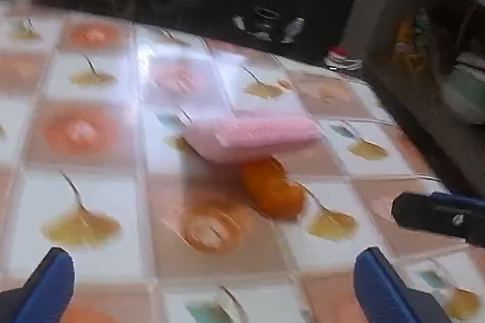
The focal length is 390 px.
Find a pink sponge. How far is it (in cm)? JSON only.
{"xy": [231, 140], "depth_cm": 25.5}
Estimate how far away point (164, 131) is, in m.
0.346
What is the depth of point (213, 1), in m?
1.353
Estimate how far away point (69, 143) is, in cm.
30.6
